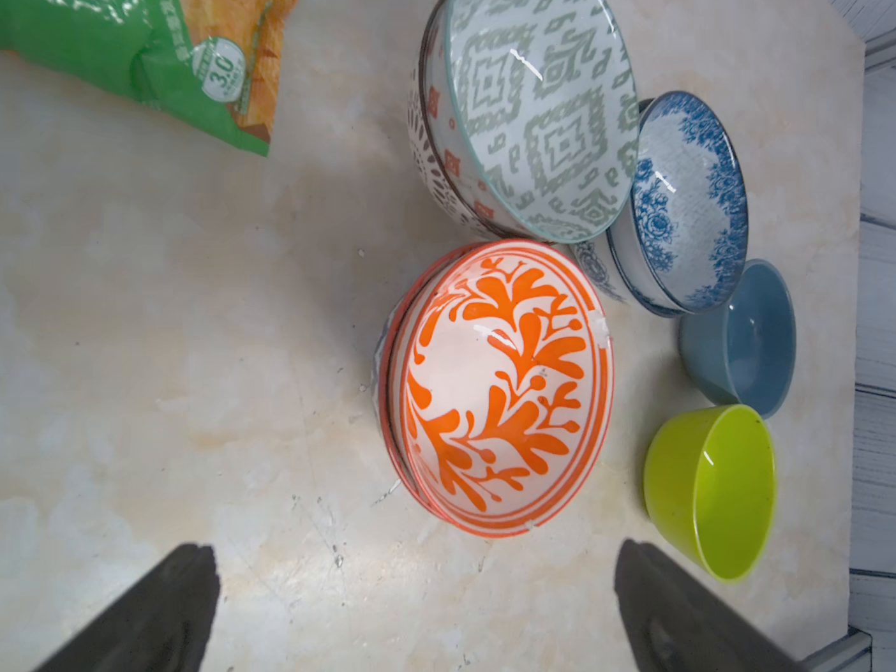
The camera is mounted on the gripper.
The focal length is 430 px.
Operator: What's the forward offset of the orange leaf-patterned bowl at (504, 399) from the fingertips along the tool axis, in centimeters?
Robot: 11.2 cm
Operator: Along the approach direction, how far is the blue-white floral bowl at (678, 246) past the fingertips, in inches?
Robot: 7.9 in
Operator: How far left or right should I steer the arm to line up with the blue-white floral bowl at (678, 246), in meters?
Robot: right 0.179 m
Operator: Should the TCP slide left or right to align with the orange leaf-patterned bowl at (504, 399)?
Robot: right
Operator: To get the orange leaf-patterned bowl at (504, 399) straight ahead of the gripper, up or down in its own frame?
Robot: down
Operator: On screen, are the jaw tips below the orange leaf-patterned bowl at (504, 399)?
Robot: yes
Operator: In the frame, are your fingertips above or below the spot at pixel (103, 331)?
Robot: below
